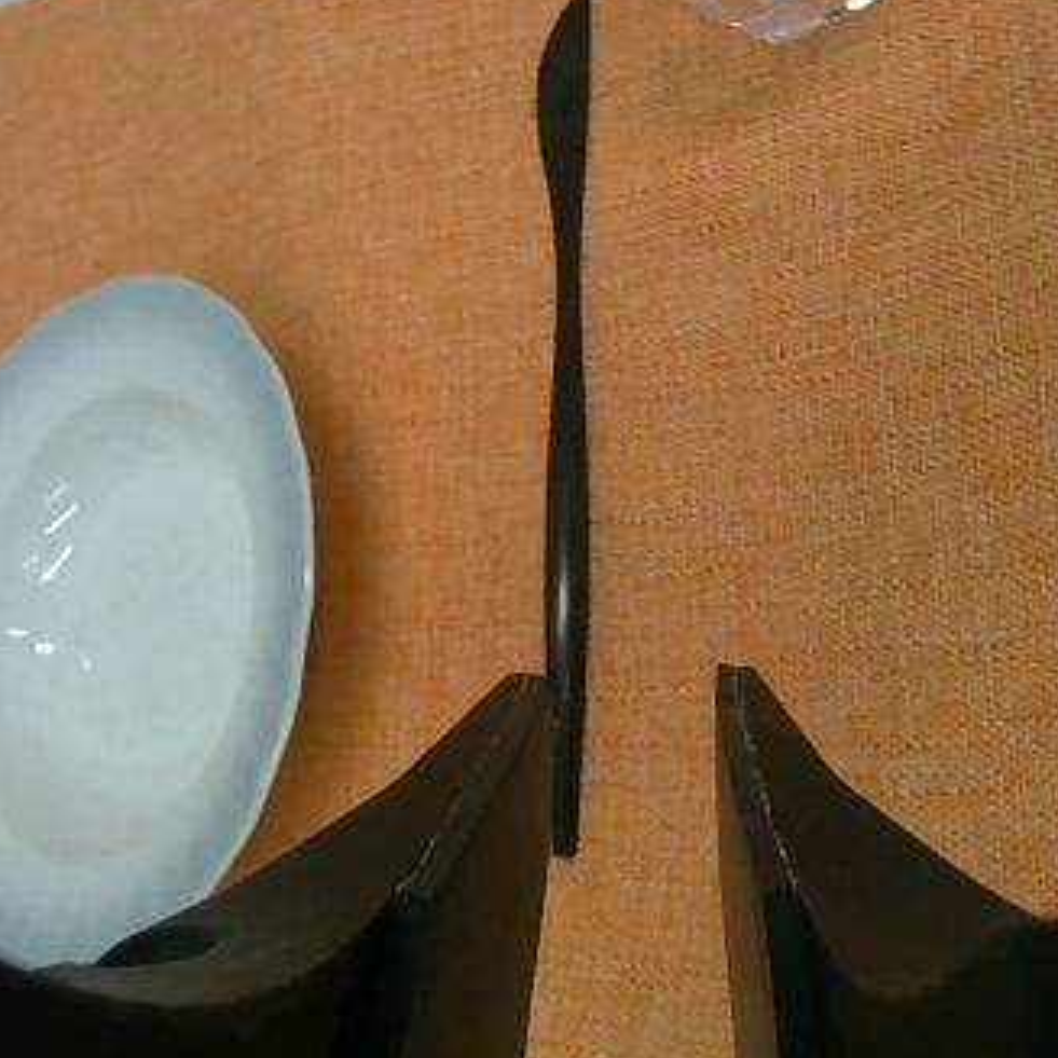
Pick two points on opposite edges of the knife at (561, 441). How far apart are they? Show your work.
Physical size ≈ 20.4 cm
Opposite edges: (560, 855), (564, 11)
Size in the image = √((564 − 560)² + (855 − 11)²) = 844 px
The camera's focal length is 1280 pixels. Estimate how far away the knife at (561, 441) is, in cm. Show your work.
Depth = focal length × physical size ÷ size in the image = 1280 × 20.4 ÷ 844 = 30.9 cm
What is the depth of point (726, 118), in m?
0.290
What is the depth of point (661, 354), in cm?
28.7
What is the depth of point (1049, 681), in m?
0.220
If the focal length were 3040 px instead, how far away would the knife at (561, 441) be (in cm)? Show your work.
Depth = focal length × physical size ÷ size in the image = 3040 × 20.4 ÷ 844 = 73.5 cm
